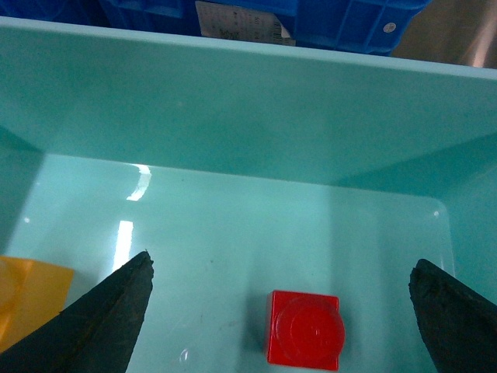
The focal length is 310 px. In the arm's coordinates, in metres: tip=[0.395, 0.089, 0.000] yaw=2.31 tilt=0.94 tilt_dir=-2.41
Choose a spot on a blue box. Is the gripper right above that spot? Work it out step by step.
Blue box: pixel (232, 102)
Spot straight below the gripper: (269, 291)
Gap right in the image ~ -0.019 m
Gap up in the image ~ 0.074 m
Image right, in the arm's axes = (cos(yaw), sin(yaw)) = (cos(2.31), sin(2.31)) = (-0.674, 0.739)
Image up, in the arm's axes = (-sin(yaw), cos(yaw)) = (-0.739, -0.674)
Move = gap right * image right + gap up * image up = -0.019 * (-0.674, 0.739) + 0.074 * (-0.739, -0.674) = (-0.042, -0.064) m
New position = tip + move = (0.395, 0.089) + (-0.042, -0.064) = (0.353, 0.025) m
Distance to move = sqrt((-0.042)**2 + (-0.064)**2) = 0.077 m
Lined up (within 0.02 m)? 0.077 >= 0.02, so no
